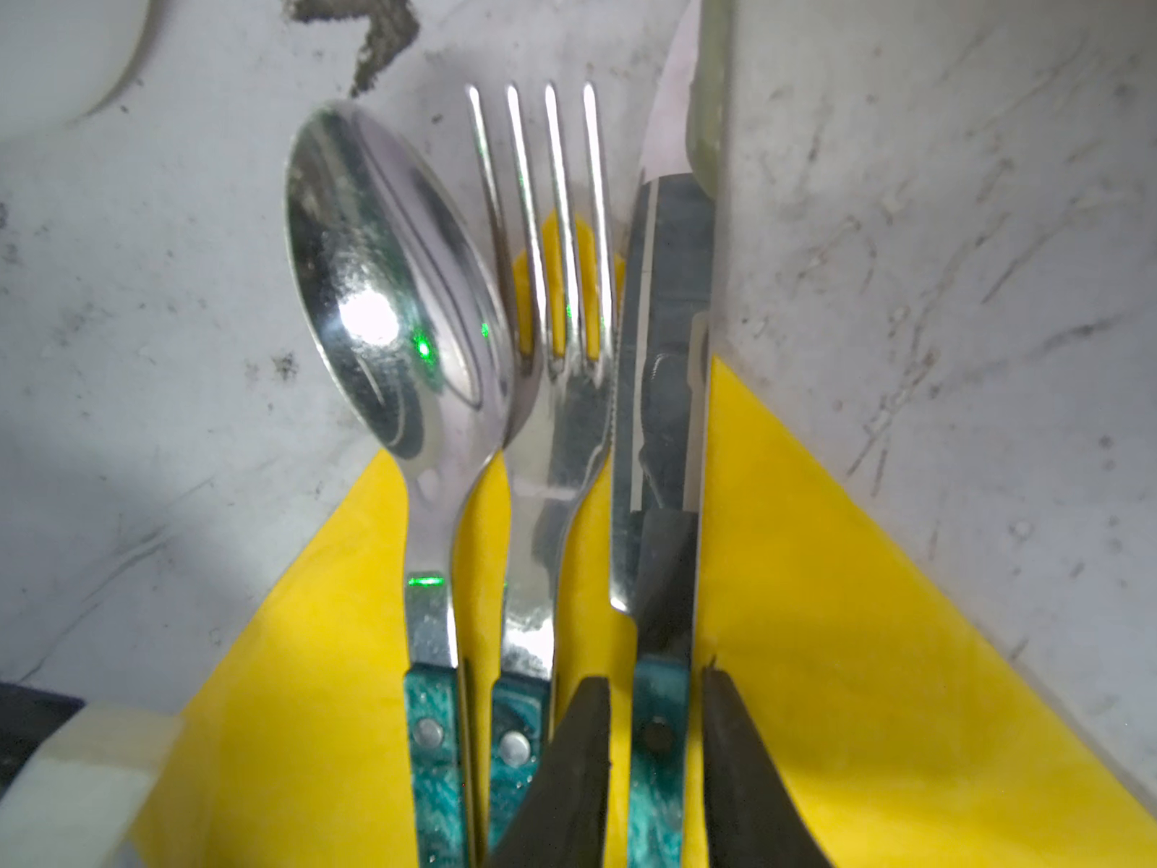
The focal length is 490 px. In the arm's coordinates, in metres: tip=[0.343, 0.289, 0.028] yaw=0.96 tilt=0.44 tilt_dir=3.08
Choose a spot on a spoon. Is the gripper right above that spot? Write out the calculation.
Spoon: at (395, 284)
Going straight down, the gripper lands at: (645, 696)
Error right in the image ≈ -0.038 m
Error up in the image ≈ 0.072 m
Image right, in the arm's axes = (cos(yaw), sin(yaw)) = (cos(0.96), sin(0.96)) = (0.574, 0.819)
Image up, in the arm's axes = (-sin(yaw), cos(yaw)) = (-0.819, 0.574)
Move = error right × image right + error up × image up = -0.038 × (0.574, 0.819) + 0.072 × (-0.819, 0.574) = (-0.081, 0.010) m
New position = tip + move = (0.343, 0.289) + (-0.081, 0.010) = (0.262, 0.299) m
Length of the move = √((-0.081)² + 0.010²) = 0.082 m
Lined up (within 0.02 m)? 0.082 ≥ 0.02, so no
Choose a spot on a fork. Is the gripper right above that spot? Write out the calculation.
Fork: at (560, 414)
Going straight down, the gripper lands at: (645, 696)
Error right in the image ≈ -0.018 m
Error up in the image ≈ 0.051 m
Image right, in the arm's axes = (cos(yaw), sin(yaw)) = (cos(0.96), sin(0.96)) = (0.574, 0.819)
Image up, in the arm's axes = (-sin(yaw), cos(yaw)) = (-0.819, 0.574)
Move = error right × image right + error up × image up = -0.018 × (0.574, 0.819) + 0.051 × (-0.819, 0.574) = (-0.052, 0.015) m
New position = tip + move = (0.343, 0.289) + (-0.052, 0.015) = (0.291, 0.304) m
Length of the move = √((-0.052)² + 0.015²) = 0.054 m
Lined up (within 0.02 m)? 0.054 ≥ 0.02, so no
